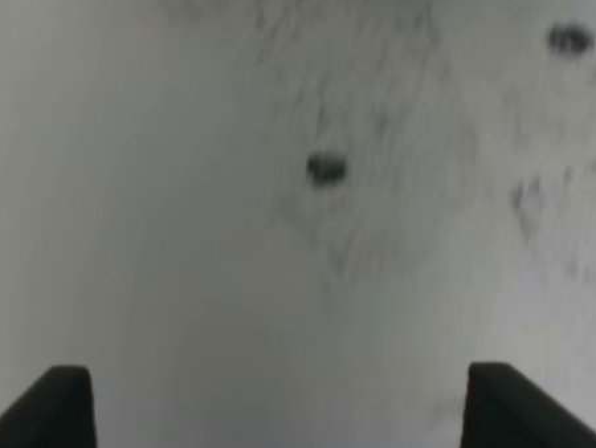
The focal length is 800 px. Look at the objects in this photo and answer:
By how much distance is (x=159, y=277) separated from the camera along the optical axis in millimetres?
246

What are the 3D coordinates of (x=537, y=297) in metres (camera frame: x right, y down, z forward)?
(0.067, 0.020, 0.229)

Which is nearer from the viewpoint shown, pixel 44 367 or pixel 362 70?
pixel 362 70

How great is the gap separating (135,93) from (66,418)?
0.145 meters

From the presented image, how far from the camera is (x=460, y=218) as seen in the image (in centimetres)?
22.6

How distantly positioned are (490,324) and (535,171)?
0.046 metres

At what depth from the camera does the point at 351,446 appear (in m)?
0.250

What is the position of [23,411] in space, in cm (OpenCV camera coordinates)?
(-3.5, 2.4, 10.2)

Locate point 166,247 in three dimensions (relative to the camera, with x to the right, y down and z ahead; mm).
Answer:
(-40, 7, 243)

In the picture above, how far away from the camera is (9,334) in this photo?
260mm

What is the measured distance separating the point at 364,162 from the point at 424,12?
0.142ft

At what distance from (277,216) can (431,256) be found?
45mm

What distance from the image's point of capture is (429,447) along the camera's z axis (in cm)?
24.6

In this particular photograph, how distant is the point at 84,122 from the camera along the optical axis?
23.6 centimetres

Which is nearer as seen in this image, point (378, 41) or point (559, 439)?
point (559, 439)

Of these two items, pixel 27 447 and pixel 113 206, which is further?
pixel 113 206

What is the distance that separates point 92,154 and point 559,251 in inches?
5.38

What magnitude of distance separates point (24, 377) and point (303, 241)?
10.5 centimetres

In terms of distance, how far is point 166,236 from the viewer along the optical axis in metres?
0.242

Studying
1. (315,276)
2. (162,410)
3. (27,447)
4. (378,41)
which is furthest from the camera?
(162,410)

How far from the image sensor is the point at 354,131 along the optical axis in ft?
0.735

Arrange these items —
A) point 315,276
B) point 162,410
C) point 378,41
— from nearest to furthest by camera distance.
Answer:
point 378,41
point 315,276
point 162,410

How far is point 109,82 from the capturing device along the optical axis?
0.231m
